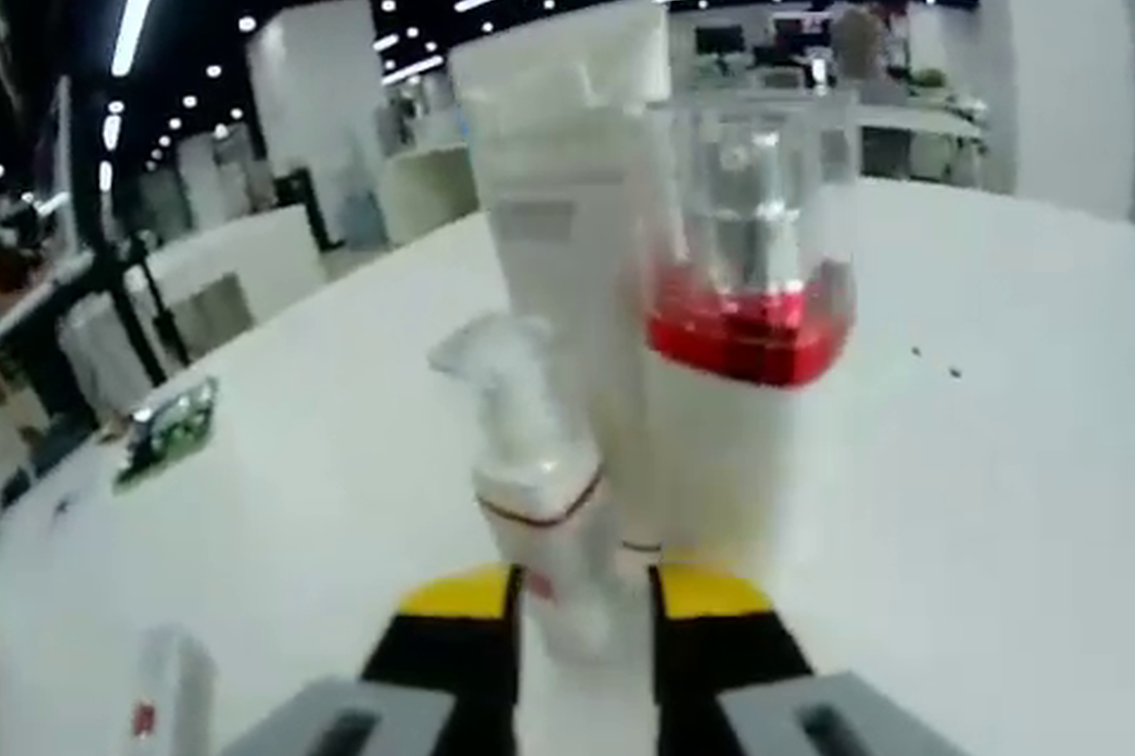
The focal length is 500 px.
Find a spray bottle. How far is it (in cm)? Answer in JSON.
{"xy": [541, 482], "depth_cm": 10.8}
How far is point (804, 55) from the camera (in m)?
3.73
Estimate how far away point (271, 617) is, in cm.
17.0
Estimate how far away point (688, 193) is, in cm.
8.8
